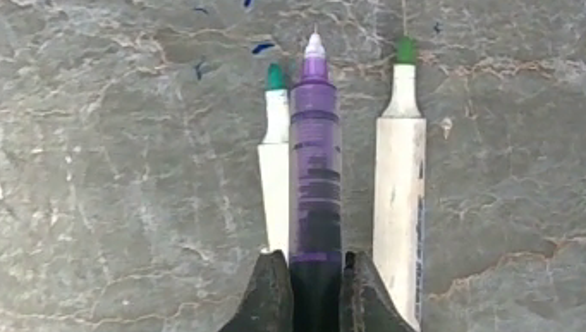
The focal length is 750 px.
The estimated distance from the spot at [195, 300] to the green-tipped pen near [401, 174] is 6.4 cm.
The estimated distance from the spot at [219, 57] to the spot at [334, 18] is 3.1 cm.
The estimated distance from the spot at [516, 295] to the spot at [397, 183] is 4.5 cm.
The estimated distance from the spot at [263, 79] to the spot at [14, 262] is 8.1 cm.
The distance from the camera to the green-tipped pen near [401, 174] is 19.3 cm.
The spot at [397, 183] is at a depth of 19.3 cm.
